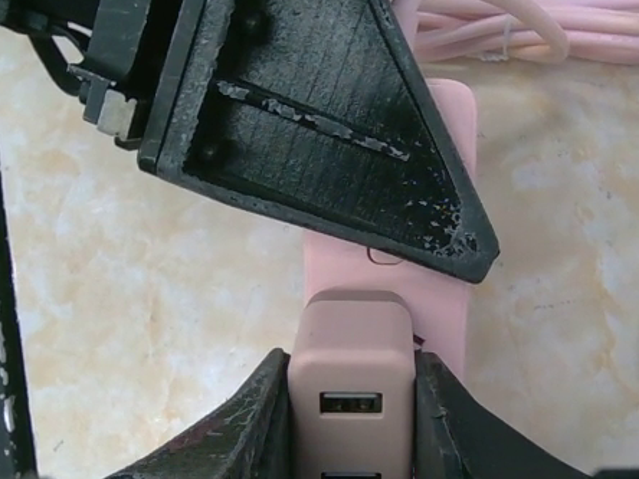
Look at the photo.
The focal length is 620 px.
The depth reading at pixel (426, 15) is 28.2 centimeters.
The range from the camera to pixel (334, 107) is 14.3 centimeters.
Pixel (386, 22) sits 13.6 centimeters from the camera.
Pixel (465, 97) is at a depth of 15.2 centimeters.
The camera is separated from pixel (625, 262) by 25.6 centimeters.
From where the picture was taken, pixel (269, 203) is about 14.4 centimeters away.
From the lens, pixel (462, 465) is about 7.7 centimeters away.
